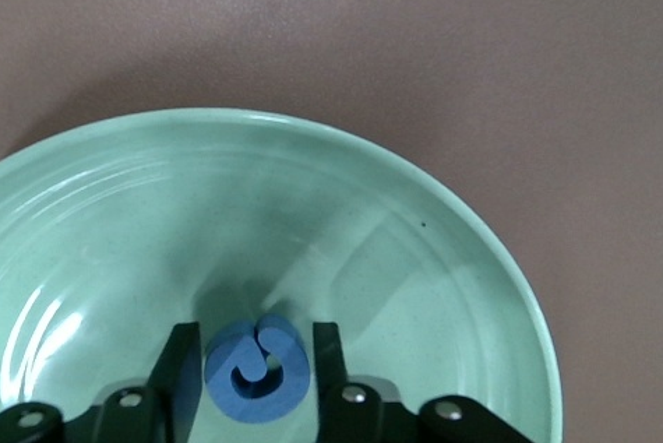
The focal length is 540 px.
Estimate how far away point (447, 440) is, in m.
0.100
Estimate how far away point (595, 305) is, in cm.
17.6
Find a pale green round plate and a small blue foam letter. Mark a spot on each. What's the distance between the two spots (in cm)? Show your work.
Pale green round plate: at (50, 236), depth ≈ 15.3 cm
Small blue foam letter: at (256, 368), depth ≈ 16.4 cm
Gap across the image ≈ 7.1 cm
Depth gap = 16.4 - 15.3 = 1.1 cm
Distance = √(gap across the image² + depth gap²) = √(7.1² + 1.1²) = 7.2 cm
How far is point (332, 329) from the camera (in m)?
0.151
